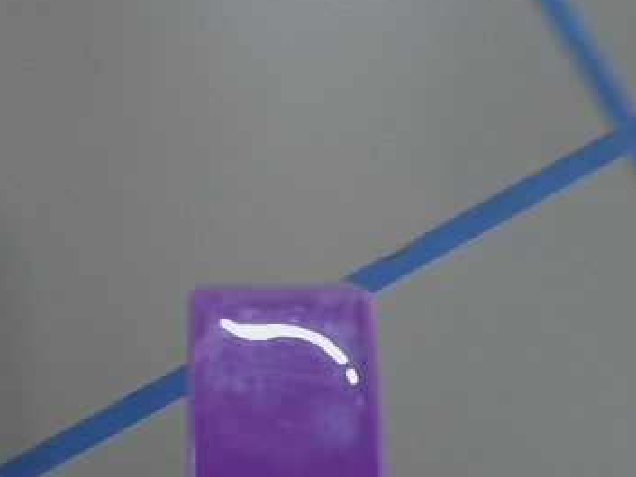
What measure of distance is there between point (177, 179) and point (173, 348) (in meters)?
0.063

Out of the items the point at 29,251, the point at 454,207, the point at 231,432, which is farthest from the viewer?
the point at 454,207

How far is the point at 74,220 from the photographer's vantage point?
30.1 centimetres

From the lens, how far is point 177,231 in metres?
0.305

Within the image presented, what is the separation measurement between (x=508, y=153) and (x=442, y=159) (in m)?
0.025

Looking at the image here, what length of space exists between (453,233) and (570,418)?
79mm

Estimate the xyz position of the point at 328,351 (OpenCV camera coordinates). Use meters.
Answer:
(0.002, 0.019, 0.142)

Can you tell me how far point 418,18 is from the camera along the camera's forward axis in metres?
0.328

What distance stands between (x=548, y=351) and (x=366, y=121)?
0.352 ft

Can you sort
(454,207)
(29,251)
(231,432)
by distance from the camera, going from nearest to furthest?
1. (231,432)
2. (29,251)
3. (454,207)

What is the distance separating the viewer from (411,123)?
321 millimetres

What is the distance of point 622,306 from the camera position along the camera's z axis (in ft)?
1.049

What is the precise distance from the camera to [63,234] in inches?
11.82

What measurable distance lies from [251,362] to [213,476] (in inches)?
0.78

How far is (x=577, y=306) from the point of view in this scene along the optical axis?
31.8 centimetres

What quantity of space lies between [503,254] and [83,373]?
0.159 m

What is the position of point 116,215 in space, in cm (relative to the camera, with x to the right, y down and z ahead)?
(-7.4, -0.9, 30.3)

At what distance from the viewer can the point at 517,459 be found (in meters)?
0.307

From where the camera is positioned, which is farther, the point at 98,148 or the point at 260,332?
the point at 98,148

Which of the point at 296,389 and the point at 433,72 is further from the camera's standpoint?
the point at 433,72

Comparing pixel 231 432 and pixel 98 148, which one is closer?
pixel 231 432

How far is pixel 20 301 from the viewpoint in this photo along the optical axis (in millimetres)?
295

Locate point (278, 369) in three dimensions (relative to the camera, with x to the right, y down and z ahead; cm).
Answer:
(-0.7, 2.2, 14.1)
